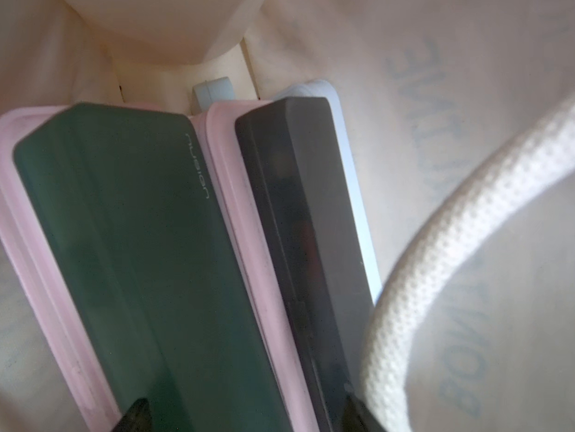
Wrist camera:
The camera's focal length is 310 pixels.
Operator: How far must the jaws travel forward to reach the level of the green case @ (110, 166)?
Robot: 3.4 centimetres
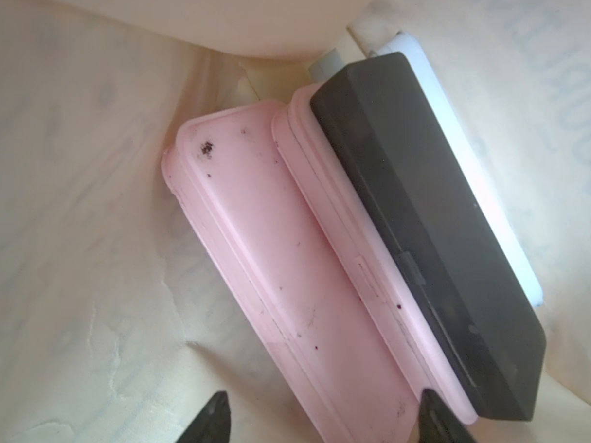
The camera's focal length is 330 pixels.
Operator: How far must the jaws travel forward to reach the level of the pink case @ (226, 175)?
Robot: 9.1 centimetres
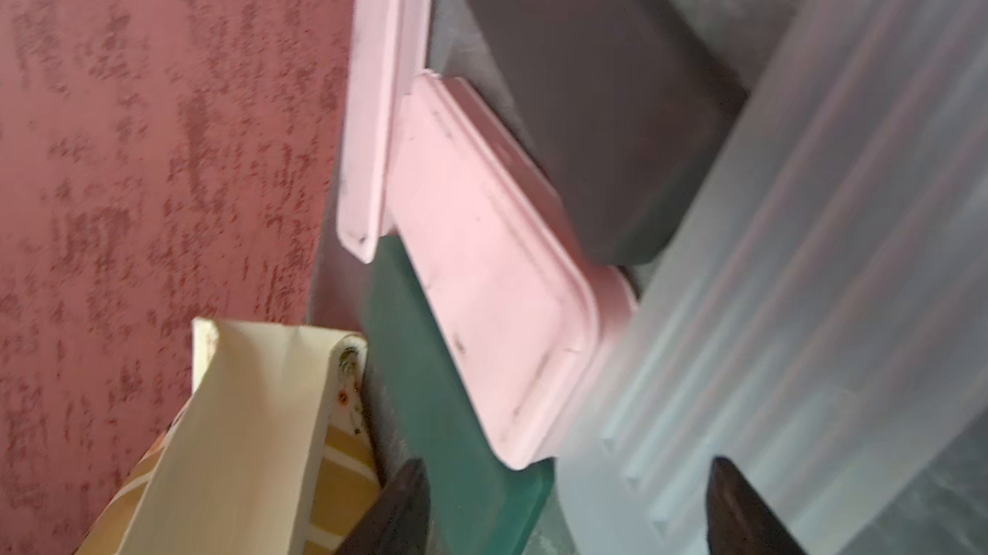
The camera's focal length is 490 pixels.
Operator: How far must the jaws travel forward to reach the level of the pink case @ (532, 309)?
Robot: 8.9 centimetres
